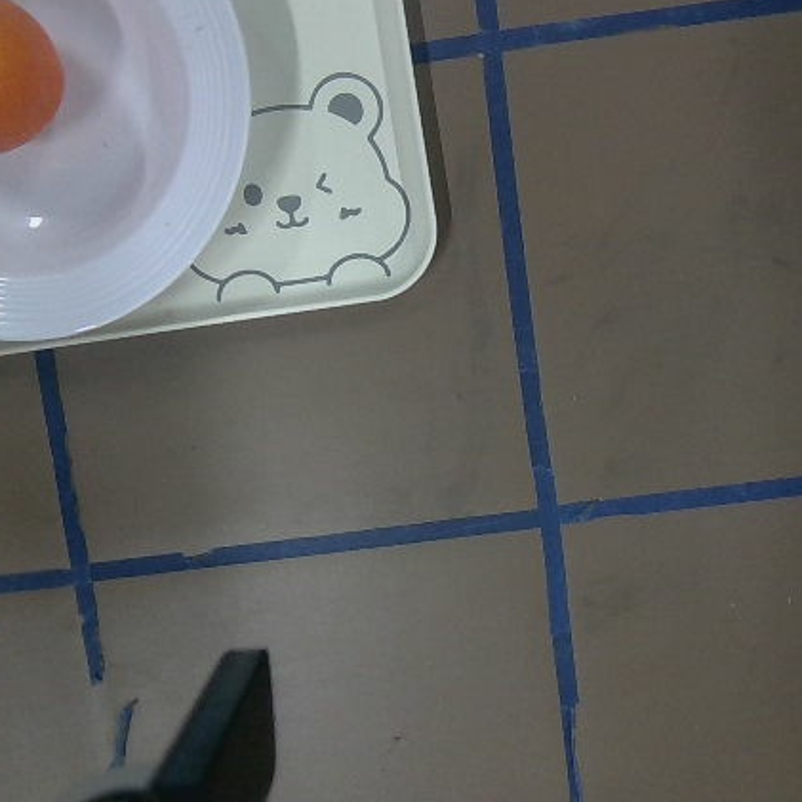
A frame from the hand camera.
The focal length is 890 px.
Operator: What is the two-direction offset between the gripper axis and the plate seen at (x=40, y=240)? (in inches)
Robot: left by 8.9, up by 3.1
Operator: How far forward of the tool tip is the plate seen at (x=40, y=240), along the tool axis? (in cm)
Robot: 29.0
